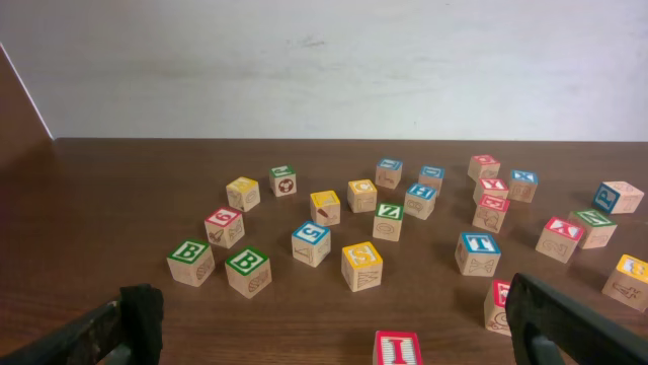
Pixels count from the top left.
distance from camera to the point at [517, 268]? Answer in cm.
Looks like 33.5 centimetres.

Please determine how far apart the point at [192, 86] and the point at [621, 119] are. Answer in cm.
Around 76.6 centimetres.

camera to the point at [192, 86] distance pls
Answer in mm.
Roughly 575 millimetres.

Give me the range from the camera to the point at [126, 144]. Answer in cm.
It's roughly 61.3 centimetres from the lens.

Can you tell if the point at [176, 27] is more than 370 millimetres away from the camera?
yes

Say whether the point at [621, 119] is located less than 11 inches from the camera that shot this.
no

